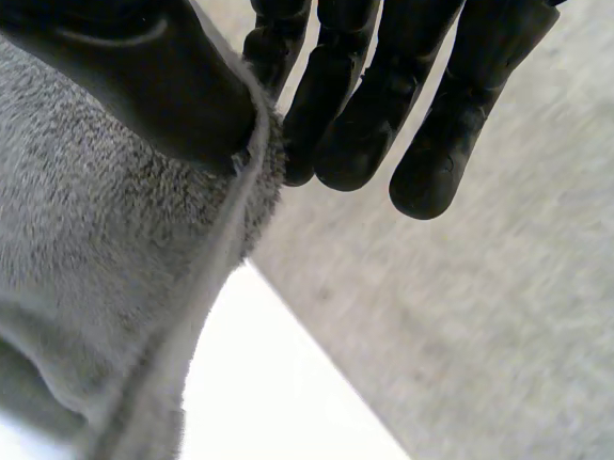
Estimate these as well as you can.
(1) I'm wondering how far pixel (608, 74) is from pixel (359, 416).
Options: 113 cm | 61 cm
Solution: 61 cm
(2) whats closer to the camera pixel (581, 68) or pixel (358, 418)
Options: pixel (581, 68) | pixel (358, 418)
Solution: pixel (581, 68)
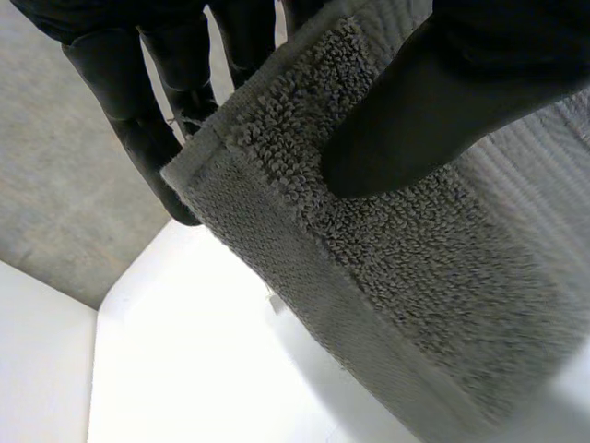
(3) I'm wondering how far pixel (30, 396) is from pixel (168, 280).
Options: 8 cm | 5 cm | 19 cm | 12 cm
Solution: 19 cm
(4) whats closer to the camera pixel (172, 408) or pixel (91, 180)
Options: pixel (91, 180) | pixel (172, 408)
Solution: pixel (172, 408)
